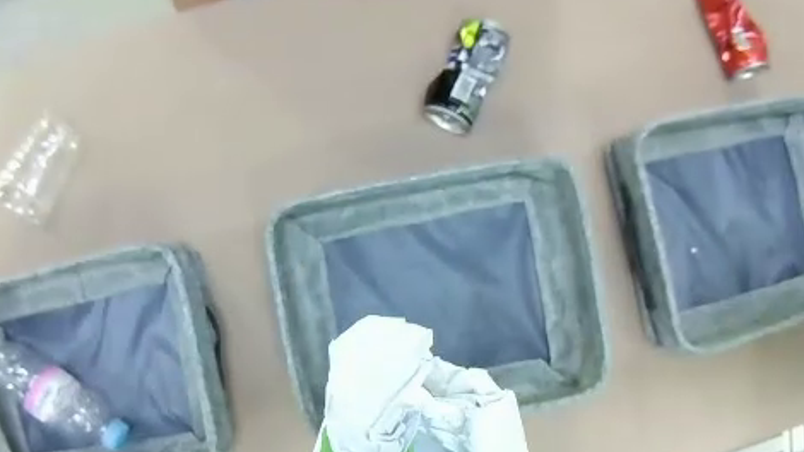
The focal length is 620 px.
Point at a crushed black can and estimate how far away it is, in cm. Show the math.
Position in the image: (455, 93)
Edge pixels: (446, 64), (488, 85)
Apparent span = sqrt((488 - 446)^2 + (85 - 64)^2) = 47 px
True span ≈ 4.5 cm
Depth = focal length * true span / apparent span = 620 * 4.5 / 47 = 59.4 cm
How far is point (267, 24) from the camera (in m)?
0.616
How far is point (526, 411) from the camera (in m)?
0.534
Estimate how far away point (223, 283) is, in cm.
63.1
